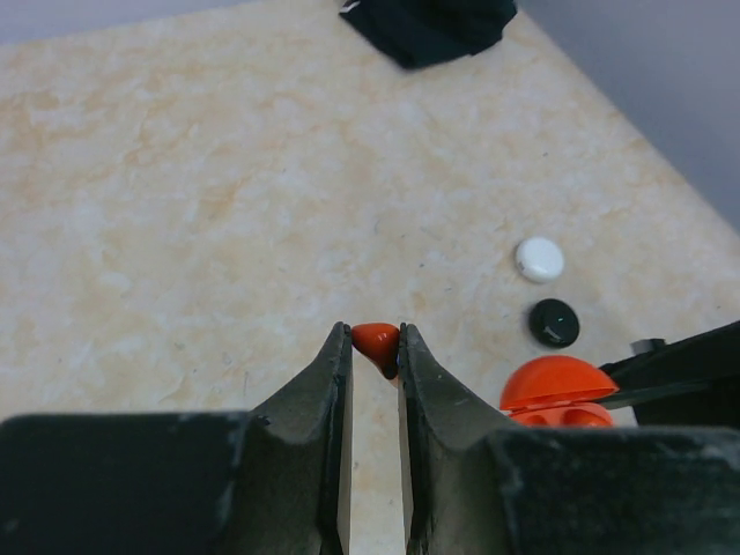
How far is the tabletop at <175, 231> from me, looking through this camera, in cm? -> 39.6 cm.
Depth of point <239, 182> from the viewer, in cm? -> 43.2 cm.
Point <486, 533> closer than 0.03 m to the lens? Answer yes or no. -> No.
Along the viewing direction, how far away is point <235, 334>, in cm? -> 36.9 cm.
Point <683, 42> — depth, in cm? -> 58.5 cm.
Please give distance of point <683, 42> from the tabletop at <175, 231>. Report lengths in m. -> 0.667 m.
